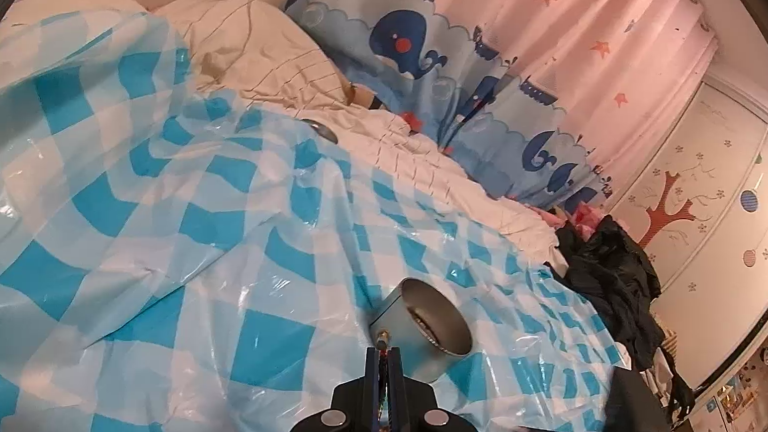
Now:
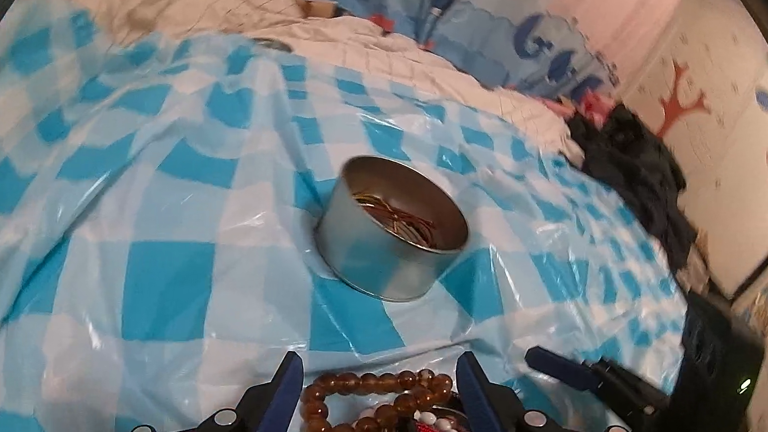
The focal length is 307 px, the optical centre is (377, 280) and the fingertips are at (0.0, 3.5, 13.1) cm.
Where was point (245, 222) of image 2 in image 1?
[335, 316]
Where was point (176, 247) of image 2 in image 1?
[285, 323]
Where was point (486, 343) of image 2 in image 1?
[474, 418]
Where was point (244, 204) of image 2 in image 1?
[331, 300]
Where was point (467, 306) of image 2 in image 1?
[464, 391]
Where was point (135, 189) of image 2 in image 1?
[249, 266]
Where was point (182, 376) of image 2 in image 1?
[284, 415]
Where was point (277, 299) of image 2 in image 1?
[352, 372]
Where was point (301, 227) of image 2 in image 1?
[363, 324]
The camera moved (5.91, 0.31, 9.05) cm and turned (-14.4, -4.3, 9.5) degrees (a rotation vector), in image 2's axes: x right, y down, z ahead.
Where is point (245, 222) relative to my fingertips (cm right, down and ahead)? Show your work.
In image 1: (335, 316)
Lens distortion: too large to triangulate
Depth by eye ≈ 16.2 cm
Right of the camera ≈ -7.5 cm
Down from the camera ≈ -3.3 cm
Offset = (right, down, depth) - fingertips = (-7.5, -3.3, 16.2) - (0.0, 3.5, 13.1) = (-7.5, -6.8, 3.1) cm
Between the fingers? no
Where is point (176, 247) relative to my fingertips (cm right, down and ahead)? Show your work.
In image 1: (285, 323)
Lens distortion: too large to triangulate
Depth by eye ≈ 14.2 cm
Right of the camera ≈ -11.1 cm
Down from the camera ≈ -1.8 cm
Offset = (right, down, depth) - fingertips = (-11.1, -1.8, 14.2) - (0.0, 3.5, 13.1) = (-11.1, -5.3, 1.1) cm
Between the fingers? no
